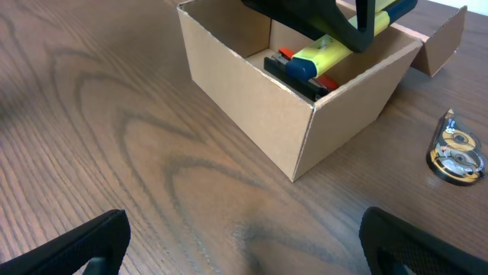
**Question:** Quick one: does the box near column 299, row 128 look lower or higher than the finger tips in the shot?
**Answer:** Higher

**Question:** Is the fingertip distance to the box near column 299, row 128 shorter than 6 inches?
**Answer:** Yep

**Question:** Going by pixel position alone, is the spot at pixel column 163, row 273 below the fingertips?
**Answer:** Yep

